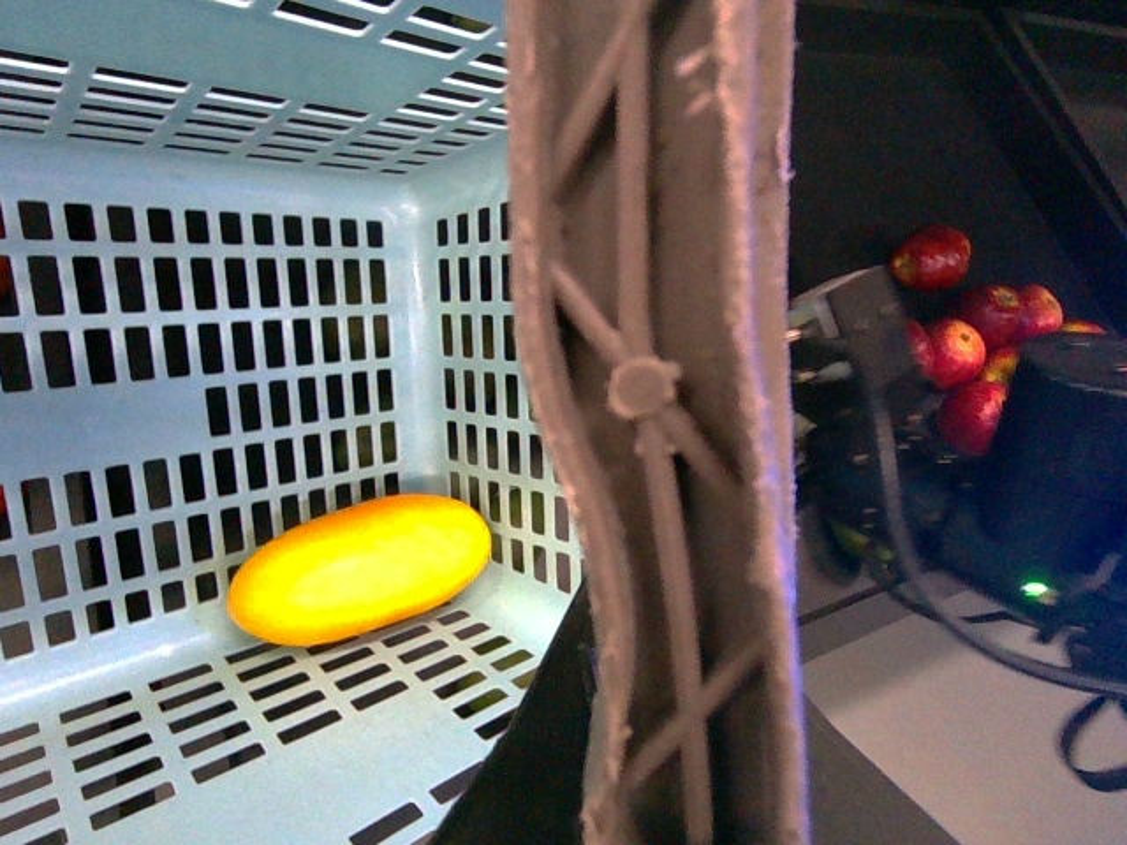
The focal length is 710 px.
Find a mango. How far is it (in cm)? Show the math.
Position in the image: (361, 567)
Endpoints: (230, 612), (489, 526)
Size in the image = √((489 - 230)² + (612 - 526)²) = 273 px
True size ≈ 11.5 cm
Depth = focal length · true size / size in the image = 710 · 11.5 / 273 = 29.9 cm
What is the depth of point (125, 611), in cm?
28.5
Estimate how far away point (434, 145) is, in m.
0.278
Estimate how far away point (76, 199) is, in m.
0.252
